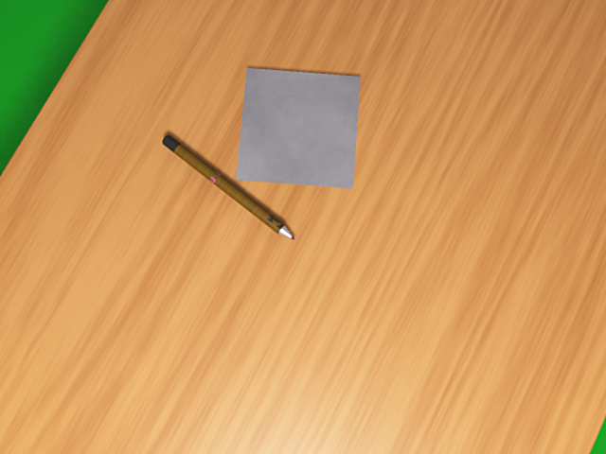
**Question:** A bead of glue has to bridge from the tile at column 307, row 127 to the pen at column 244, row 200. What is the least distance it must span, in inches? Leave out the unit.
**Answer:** 0.2

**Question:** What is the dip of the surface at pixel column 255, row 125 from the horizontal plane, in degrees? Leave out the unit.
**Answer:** 0

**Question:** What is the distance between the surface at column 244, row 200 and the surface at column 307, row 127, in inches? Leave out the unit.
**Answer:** 3.4

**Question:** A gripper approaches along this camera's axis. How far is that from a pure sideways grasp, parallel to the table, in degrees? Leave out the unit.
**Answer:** 82

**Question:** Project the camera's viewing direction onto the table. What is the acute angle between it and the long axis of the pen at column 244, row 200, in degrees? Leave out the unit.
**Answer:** 52

